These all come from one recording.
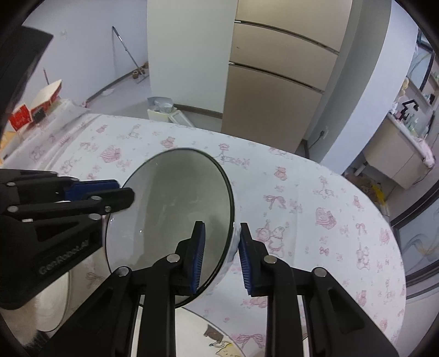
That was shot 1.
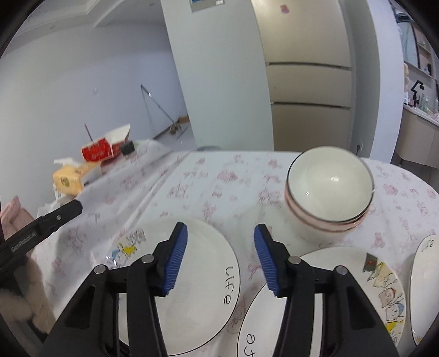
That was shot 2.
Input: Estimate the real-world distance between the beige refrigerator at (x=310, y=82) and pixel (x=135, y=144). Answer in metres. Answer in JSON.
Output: {"result_m": 0.926}
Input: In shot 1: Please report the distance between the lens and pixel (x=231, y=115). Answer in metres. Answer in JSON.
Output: {"result_m": 0.972}
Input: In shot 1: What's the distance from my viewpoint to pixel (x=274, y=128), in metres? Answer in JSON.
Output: {"result_m": 0.945}
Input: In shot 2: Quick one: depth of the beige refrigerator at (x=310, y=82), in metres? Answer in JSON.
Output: {"result_m": 0.715}
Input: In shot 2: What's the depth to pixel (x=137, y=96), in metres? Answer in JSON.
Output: {"result_m": 2.333}
